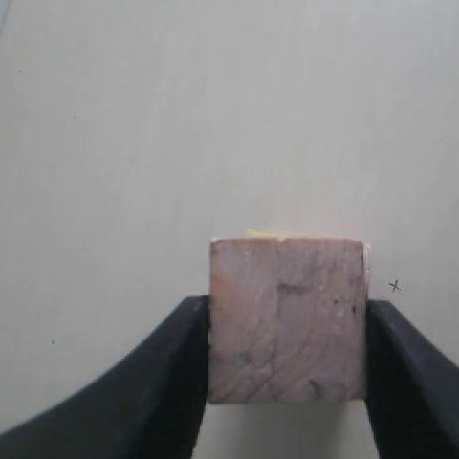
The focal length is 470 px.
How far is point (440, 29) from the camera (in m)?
0.383
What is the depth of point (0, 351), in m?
0.374
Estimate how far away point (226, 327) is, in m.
0.115
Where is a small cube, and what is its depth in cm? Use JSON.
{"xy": [290, 296], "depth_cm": 11.6}
